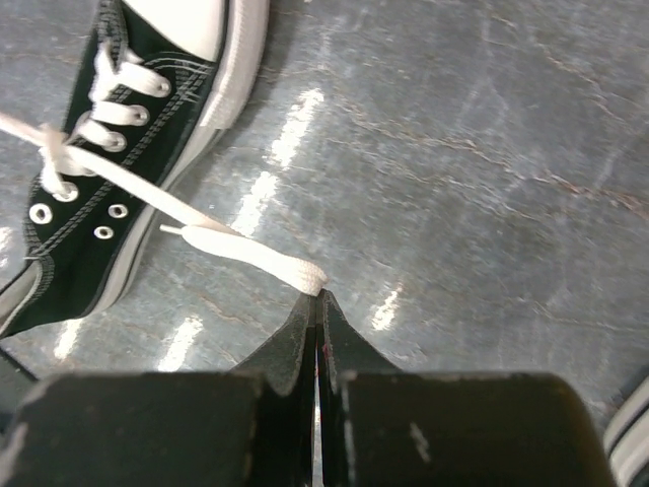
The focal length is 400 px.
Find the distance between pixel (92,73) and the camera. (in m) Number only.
0.208
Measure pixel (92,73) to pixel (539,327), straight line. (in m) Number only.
0.271
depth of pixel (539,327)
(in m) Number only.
0.205
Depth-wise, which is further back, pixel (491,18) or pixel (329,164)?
pixel (329,164)
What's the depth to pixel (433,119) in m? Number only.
0.197
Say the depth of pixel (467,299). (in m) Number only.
0.212
